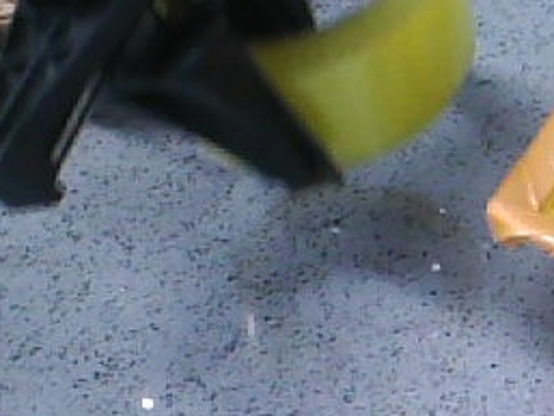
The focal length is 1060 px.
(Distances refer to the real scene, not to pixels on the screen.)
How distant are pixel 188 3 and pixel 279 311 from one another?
0.429ft

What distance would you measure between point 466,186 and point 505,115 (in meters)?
0.042

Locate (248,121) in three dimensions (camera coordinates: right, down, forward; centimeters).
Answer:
(-0.8, -2.4, 30.0)

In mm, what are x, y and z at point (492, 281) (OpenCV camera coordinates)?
(77, 26, 375)

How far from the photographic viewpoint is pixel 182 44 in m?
0.286

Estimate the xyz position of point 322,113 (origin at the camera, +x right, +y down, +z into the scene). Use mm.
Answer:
(14, -29, 323)

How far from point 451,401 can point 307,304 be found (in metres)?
0.066

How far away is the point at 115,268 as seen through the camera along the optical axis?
0.408 meters

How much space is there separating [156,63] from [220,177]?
0.476ft

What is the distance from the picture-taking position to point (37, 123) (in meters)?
0.268

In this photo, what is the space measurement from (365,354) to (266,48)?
112 mm

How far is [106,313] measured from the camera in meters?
0.394

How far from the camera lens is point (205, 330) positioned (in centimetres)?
38.1

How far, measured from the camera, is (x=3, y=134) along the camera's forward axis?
26.9 centimetres

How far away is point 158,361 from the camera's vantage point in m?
0.376

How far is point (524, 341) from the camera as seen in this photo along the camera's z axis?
35.6 centimetres

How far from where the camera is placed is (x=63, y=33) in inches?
10.75
